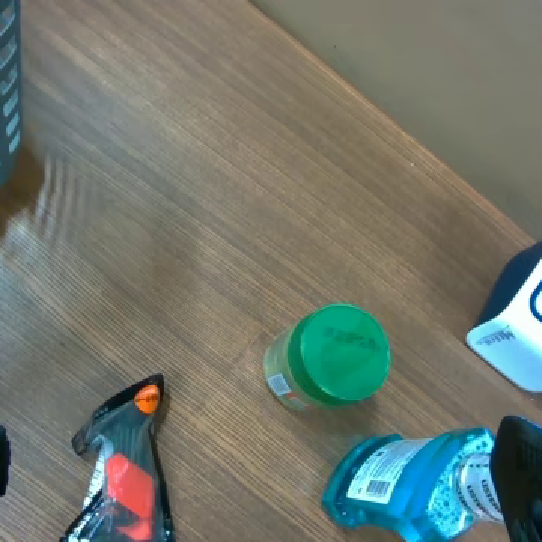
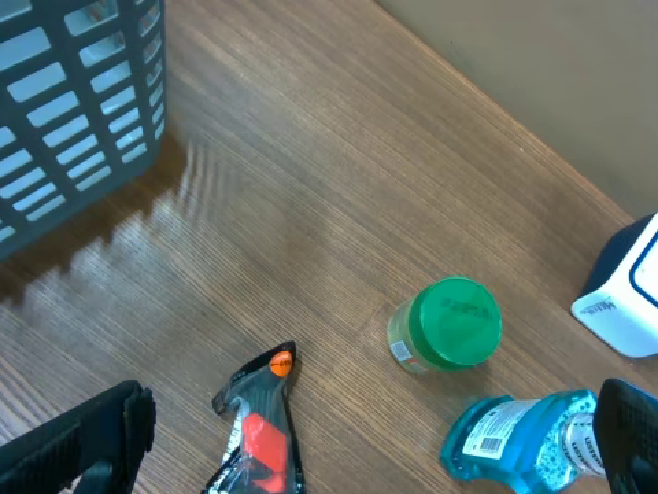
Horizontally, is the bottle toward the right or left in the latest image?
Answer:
right
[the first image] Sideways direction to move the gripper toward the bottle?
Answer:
right
